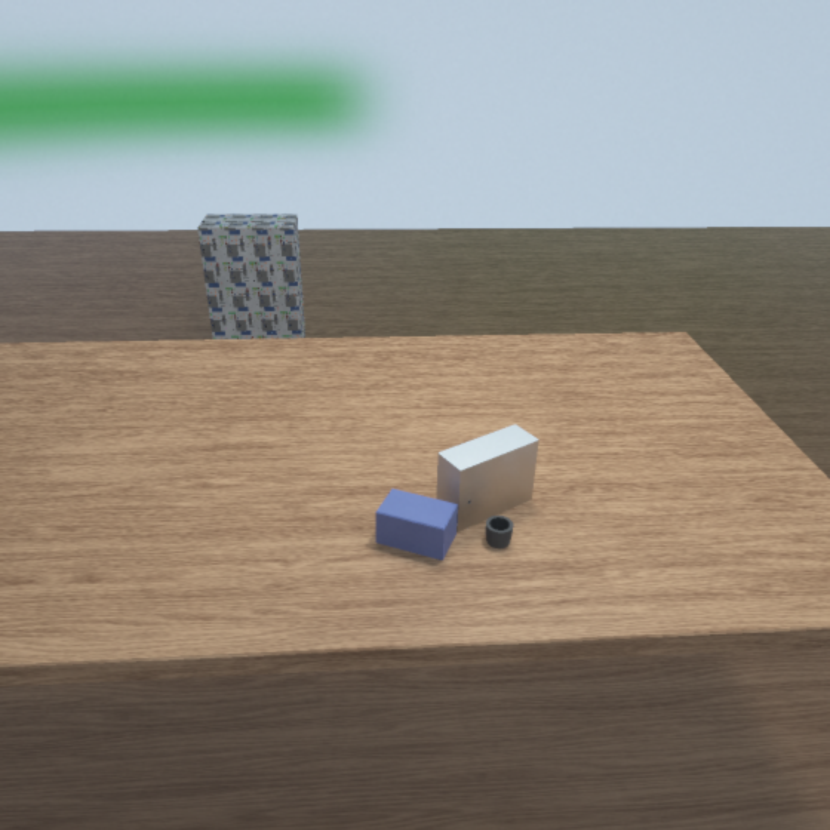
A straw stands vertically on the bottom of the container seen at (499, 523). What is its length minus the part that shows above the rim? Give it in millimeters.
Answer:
19
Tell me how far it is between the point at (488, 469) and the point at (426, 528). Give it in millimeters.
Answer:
103
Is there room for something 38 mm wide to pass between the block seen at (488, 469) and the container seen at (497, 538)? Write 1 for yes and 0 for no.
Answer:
0
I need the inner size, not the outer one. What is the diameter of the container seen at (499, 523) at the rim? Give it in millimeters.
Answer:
23
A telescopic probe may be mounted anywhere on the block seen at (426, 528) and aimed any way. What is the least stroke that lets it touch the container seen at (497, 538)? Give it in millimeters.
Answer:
33
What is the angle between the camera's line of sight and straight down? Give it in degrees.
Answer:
60
